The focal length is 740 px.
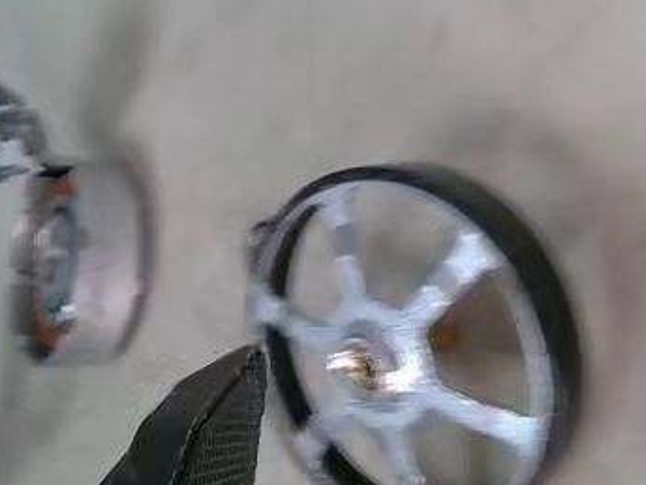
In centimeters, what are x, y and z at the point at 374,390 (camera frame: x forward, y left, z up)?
(15.9, -1.1, -3.1)

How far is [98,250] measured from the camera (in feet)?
0.974

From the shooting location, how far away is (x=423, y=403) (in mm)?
149

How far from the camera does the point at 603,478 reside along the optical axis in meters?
0.139

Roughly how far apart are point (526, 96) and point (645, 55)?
0.092 feet

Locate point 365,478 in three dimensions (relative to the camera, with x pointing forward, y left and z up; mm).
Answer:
(167, -10, -53)

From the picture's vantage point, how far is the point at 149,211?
0.306 metres

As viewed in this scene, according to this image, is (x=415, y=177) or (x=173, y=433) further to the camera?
(x=415, y=177)

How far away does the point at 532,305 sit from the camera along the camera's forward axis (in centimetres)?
12.8

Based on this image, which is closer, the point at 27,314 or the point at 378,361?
the point at 378,361

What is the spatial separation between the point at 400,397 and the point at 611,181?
0.201 feet

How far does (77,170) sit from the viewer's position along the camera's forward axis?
31.1 cm

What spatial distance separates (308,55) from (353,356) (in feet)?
0.337

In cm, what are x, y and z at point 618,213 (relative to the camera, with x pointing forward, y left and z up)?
(14.0, -5.8, 0.6)

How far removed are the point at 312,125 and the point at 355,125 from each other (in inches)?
0.77

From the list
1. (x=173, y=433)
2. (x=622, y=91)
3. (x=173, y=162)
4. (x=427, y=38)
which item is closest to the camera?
(x=173, y=433)

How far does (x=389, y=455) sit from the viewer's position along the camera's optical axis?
0.156 metres

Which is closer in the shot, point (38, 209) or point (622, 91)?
point (622, 91)

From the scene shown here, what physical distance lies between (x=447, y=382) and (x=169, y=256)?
0.508 feet

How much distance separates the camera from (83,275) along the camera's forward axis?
29.6cm

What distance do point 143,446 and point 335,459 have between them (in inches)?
3.96

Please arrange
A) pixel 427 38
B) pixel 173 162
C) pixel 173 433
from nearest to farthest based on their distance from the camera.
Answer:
pixel 173 433 → pixel 427 38 → pixel 173 162

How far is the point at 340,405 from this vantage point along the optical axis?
0.543 ft
